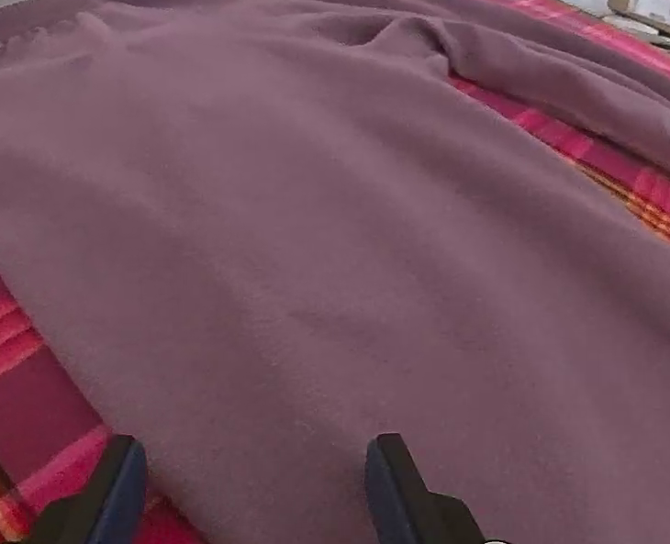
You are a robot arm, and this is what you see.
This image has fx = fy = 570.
How far away does the spot at [43, 438] sit from the point where this was shot (centimetres)? Just the number. 12.5
Looking at this photo, what's the depth of the spot at [399, 500] (centimetres)? Just the number. 9.3
Quick sanity check: the spot at [544, 220] more than 16cm out from the camera? Yes or no? yes
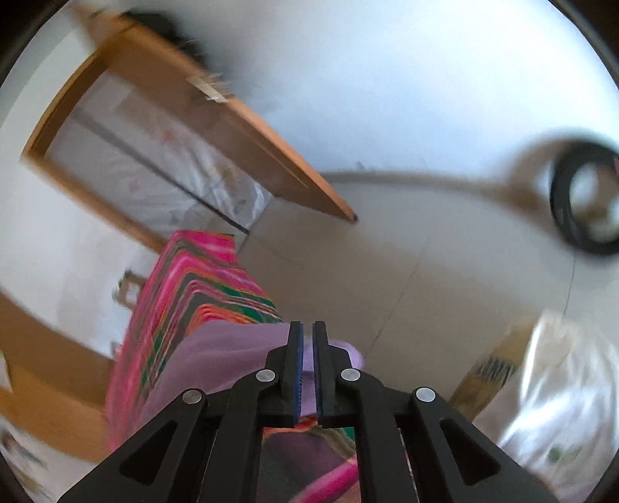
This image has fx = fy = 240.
How far away does the spot at [118, 275] sit from the point where this was shot (centimetres)? Just the number. 121.4
Looking at this photo, what's the depth of the spot at [216, 199] (centimetres)? Just the number. 176.9
Quick sanity check: the spot at [194, 240] more than 28cm out from the camera? Yes or no? yes
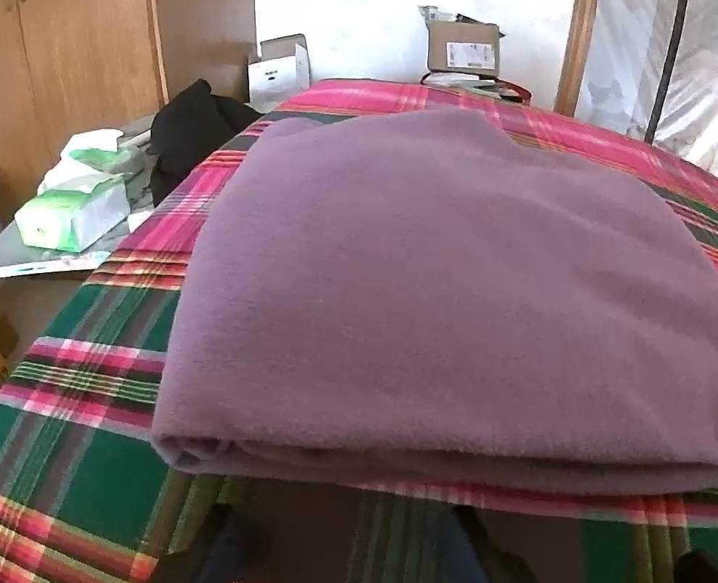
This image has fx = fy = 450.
How far away does the spot at [449, 85] sit from the point where this was shot (centimetres)? Just the number. 112.5
Looking at this photo, what's the depth of the spot at [373, 191] (centimetres)? Just the number. 16.9
Quick sanity check: the spot at [585, 125] more than 100cm out from the camera? Yes or no? no
